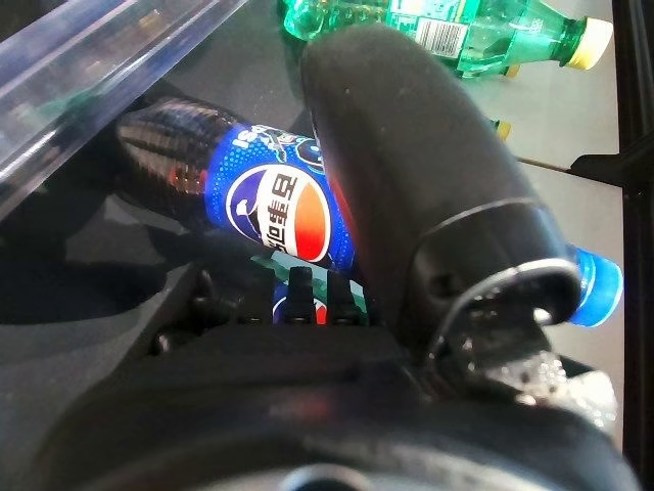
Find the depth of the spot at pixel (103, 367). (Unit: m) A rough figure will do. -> 0.20
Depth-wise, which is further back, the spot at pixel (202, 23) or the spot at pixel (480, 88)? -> spot at pixel (480, 88)
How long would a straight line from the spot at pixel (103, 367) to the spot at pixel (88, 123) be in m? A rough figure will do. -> 0.15
